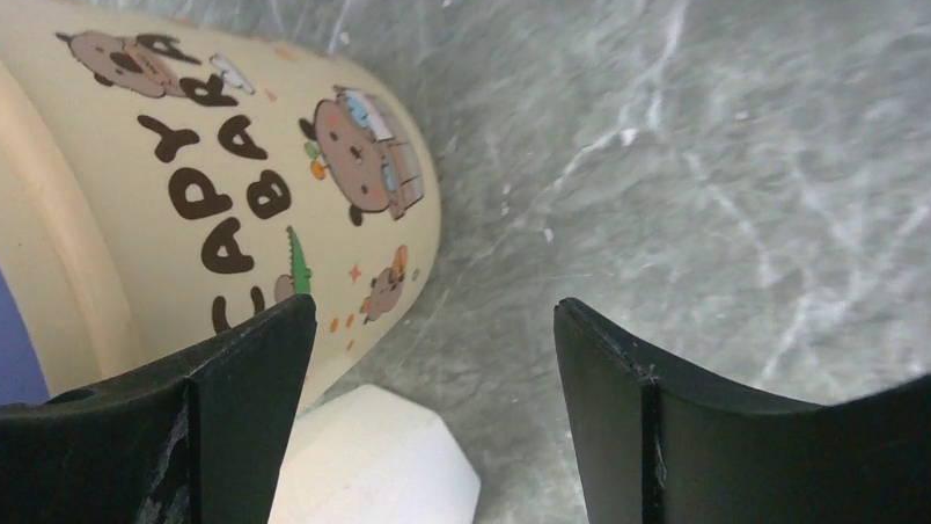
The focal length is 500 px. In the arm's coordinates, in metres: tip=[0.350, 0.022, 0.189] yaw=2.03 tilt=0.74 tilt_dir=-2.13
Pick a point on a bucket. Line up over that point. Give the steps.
Bucket: pixel (193, 170)
Where the gripper would land: (572, 206)
Gap right in the picture ≈ -0.075 m
Gap up in the picture ≈ 0.038 m
Picture right, in the arm's axes = (cos(yaw), sin(yaw)) = (cos(2.03), sin(2.03)) = (-0.443, 0.896)
Picture up, in the arm's axes = (-sin(yaw), cos(yaw)) = (-0.896, -0.443)
Move = gap right × picture right + gap up × picture up = -0.075 × (-0.443, 0.896) + 0.038 × (-0.896, -0.443) = (-0.001, -0.084) m
Goal = tip + move = (0.350, 0.022) + (-0.001, -0.084) = (0.349, -0.062) m
Length of the move = √((-0.001)² + (-0.084)²) = 0.084 m
Lined up before moving (within 0.02 m)? 0.084 ≥ 0.02, so no
